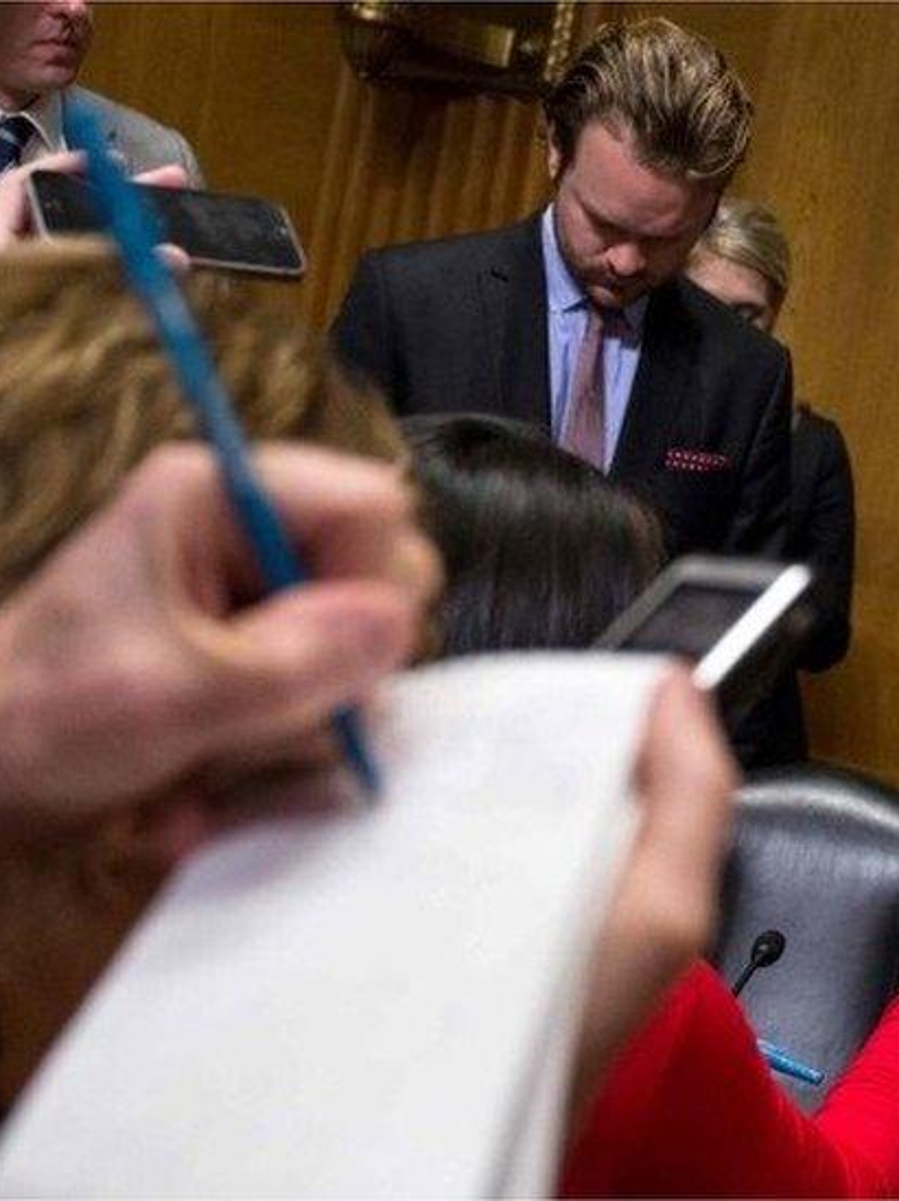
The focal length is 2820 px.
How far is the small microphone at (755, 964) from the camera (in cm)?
181.2
